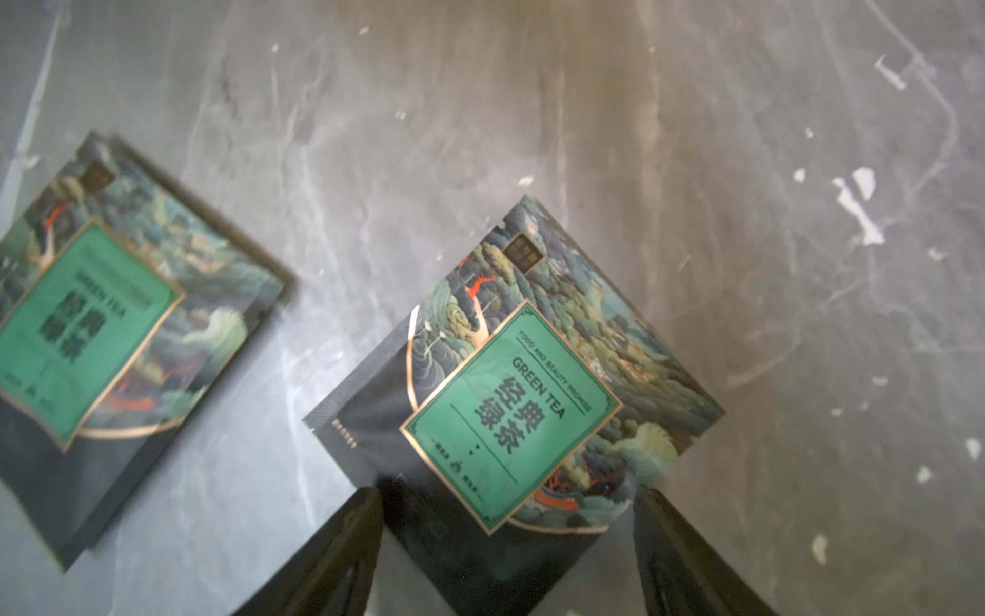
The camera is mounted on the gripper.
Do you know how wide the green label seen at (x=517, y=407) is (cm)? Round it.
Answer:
5
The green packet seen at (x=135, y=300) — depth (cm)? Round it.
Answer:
10
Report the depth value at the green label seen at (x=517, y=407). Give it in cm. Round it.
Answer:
10
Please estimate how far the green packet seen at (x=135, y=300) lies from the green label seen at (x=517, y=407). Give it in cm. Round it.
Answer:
12
